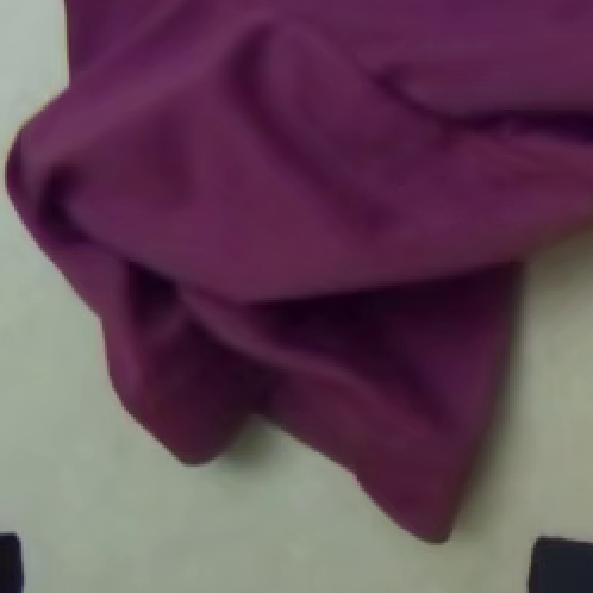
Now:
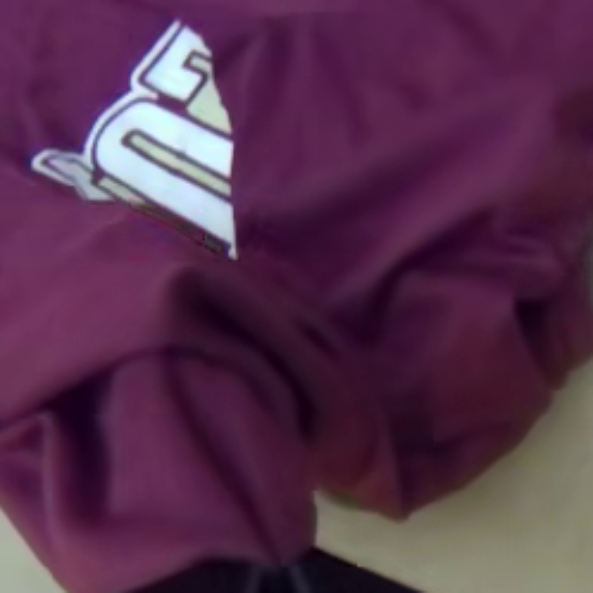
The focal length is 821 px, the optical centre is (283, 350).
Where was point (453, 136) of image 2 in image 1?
out of view
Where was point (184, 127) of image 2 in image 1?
out of view
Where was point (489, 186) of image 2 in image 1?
out of view
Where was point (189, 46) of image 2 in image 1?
out of view
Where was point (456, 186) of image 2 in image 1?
out of view
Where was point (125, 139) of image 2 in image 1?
out of view
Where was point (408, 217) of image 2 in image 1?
out of view
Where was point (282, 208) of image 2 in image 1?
out of view
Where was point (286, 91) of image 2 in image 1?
out of view
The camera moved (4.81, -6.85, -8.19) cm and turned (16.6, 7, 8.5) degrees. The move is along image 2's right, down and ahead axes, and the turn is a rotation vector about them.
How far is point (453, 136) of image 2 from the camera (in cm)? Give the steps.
Same point in image 1: out of view, so can't triangulate
Estimated depth ≈ 22.8 cm
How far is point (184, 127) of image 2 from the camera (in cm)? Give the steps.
Same point in image 1: out of view, so can't triangulate
Estimated depth ≈ 29.4 cm
